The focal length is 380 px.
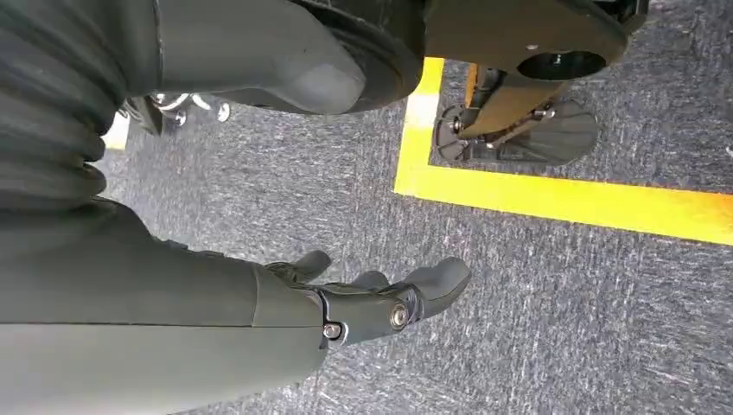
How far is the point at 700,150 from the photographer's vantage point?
1.547ft

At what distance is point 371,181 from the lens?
29.65 inches

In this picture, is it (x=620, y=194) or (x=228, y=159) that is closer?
(x=620, y=194)

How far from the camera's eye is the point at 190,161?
112.2 cm

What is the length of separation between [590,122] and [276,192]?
26.16 inches

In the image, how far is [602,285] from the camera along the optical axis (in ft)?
1.726

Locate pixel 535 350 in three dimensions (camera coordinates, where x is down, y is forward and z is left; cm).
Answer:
(21.7, 57.3, -26.0)

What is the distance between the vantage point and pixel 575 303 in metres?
0.545

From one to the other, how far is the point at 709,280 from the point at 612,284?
0.336 ft

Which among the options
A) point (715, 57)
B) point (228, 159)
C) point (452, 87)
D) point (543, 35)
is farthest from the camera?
point (228, 159)

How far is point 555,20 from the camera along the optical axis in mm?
162

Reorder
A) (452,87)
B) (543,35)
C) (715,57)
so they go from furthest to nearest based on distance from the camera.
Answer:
(452,87) → (715,57) → (543,35)

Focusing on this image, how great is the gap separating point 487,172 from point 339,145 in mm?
324

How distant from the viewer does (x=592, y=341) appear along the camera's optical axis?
0.531 meters

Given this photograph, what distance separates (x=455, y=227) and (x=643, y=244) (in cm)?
26.7

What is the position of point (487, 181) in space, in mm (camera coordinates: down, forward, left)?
(-47, 622, -200)

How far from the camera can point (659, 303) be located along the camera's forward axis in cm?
48.9

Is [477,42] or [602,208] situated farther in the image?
[602,208]

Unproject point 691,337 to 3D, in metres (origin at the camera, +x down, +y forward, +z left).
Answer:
(0.162, 0.471, -0.413)

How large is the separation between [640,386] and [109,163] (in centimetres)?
170.8

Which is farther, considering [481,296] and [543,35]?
[481,296]

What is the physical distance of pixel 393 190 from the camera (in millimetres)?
723

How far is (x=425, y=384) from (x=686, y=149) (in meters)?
0.539
